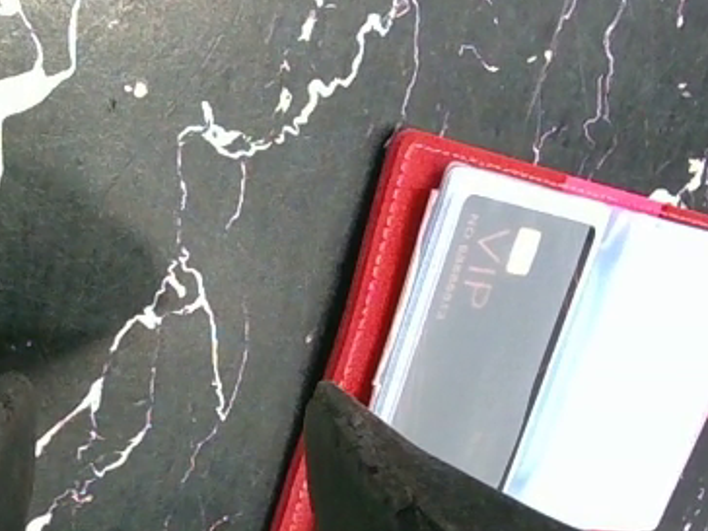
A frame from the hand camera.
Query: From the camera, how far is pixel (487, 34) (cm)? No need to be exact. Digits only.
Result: 20
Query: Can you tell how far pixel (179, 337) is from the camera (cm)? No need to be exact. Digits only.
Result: 17
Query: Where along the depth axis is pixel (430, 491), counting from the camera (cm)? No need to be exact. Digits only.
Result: 10
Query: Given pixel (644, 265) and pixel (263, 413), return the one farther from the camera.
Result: pixel (644, 265)
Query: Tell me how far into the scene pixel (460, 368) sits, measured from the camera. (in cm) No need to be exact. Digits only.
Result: 21
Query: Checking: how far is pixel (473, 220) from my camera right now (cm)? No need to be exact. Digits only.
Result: 20
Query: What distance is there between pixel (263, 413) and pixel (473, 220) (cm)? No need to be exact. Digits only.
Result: 6
